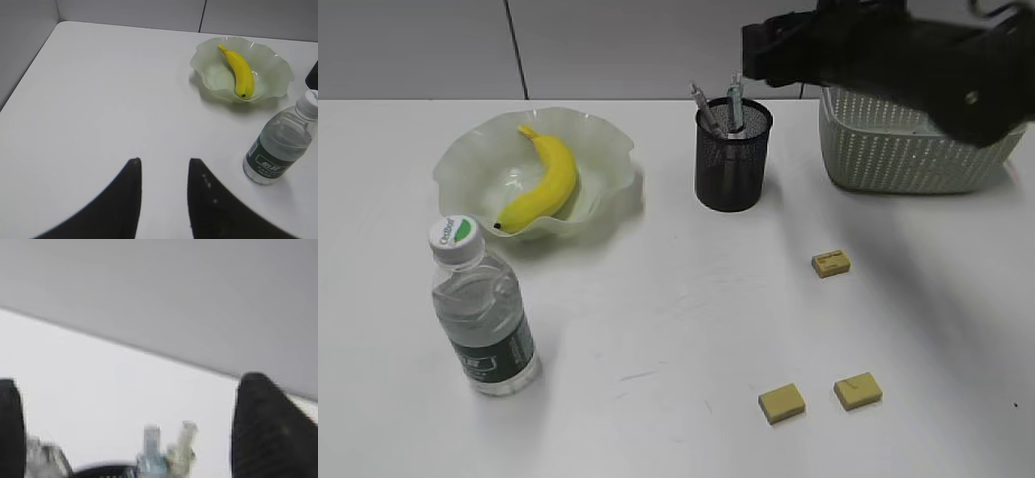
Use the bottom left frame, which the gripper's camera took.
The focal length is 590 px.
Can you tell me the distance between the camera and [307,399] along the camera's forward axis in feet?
1.290

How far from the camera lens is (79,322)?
1.506 feet

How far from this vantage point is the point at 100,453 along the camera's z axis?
344 mm

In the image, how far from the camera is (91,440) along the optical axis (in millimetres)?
349

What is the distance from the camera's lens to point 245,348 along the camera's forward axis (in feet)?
1.354

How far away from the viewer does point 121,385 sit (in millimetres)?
380

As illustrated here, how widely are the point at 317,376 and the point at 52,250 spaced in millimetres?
208

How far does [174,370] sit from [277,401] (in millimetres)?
280

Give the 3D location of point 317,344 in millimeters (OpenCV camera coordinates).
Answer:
(103, -10, 390)

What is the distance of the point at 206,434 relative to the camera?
0.353 meters

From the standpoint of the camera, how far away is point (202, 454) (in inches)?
13.53

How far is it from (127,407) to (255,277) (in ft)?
0.378

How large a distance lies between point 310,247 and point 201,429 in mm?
125

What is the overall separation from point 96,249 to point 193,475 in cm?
17.1

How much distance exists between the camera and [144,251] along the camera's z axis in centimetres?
39.5

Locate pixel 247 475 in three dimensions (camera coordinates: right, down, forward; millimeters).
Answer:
(16, 21, 113)

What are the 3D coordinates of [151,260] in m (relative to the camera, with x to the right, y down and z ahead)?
(-0.005, -0.067, 0.398)

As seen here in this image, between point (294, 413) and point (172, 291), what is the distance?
0.312 metres
